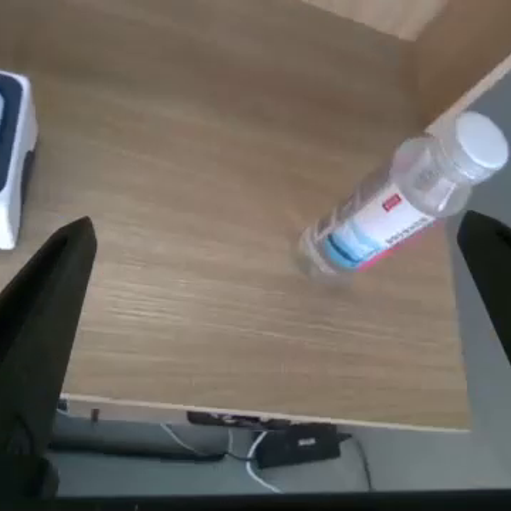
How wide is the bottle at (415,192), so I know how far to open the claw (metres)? 0.050 m
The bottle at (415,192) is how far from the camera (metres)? 0.302 m
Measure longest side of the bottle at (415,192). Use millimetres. 192 mm
